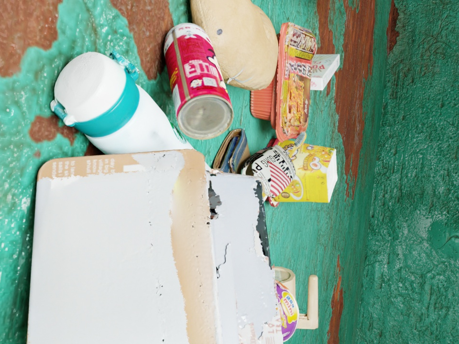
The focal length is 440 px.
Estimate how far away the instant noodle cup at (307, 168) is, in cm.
81.6
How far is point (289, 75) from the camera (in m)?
0.710
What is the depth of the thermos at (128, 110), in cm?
42.5
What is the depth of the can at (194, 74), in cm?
44.6
